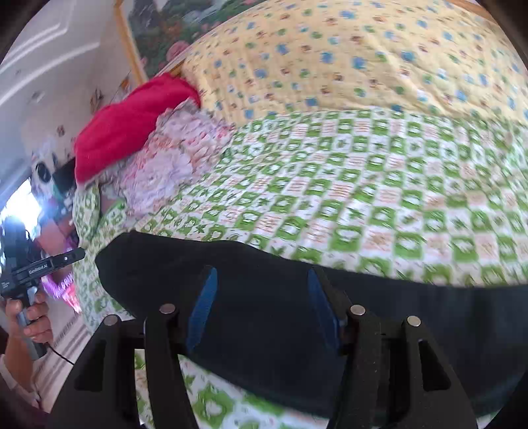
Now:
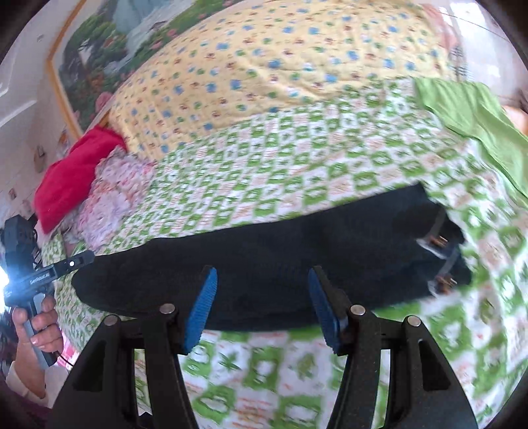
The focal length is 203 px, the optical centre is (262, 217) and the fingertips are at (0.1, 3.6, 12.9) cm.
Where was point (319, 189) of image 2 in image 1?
[466, 242]
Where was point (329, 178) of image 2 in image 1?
[473, 229]
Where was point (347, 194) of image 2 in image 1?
[493, 262]
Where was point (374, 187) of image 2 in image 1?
[514, 262]
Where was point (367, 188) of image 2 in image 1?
[508, 261]
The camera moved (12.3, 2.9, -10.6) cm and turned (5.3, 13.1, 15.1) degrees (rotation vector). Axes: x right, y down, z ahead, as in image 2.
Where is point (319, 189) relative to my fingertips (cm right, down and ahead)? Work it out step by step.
Same point in image 1: (466, 242)
Lens distortion: too large to triangulate
Depth: about 30.6 cm
Right of the camera: about 8.9 cm
Down from the camera: about -4.3 cm
Offset = (right, down, depth) - fingertips = (8.9, -4.3, 30.6) - (0.1, 3.6, 12.9) = (8.8, -7.9, 17.7) cm
Would the fingertips close on that exact spot? no
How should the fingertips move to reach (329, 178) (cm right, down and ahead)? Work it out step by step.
Same point in image 1: (473, 229)
Lens distortion: too large to triangulate
Depth: about 31.7 cm
Right of the camera: about 11.1 cm
Down from the camera: about -6.4 cm
Offset = (right, down, depth) - fingertips = (11.1, -6.4, 31.7) - (0.1, 3.6, 12.9) = (11.0, -10.0, 18.8) cm
Would the fingertips close on that exact spot? no
